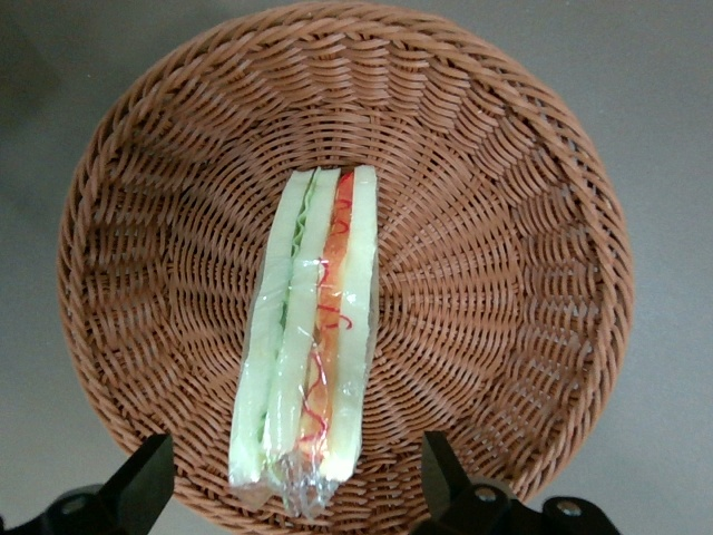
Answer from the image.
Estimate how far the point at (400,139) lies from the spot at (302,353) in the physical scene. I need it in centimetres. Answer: 13.4 cm
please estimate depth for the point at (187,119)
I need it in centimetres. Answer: 22.1 cm
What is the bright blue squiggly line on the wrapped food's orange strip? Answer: The squiggly line on the orange strip is red, not blue.
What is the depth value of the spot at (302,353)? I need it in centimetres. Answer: 16.8 cm
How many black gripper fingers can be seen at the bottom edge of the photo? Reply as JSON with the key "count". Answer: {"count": 2}
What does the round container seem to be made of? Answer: It seems to be made of woven wicker.
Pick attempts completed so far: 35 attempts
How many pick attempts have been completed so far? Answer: So far, 35 attempts have been completed.
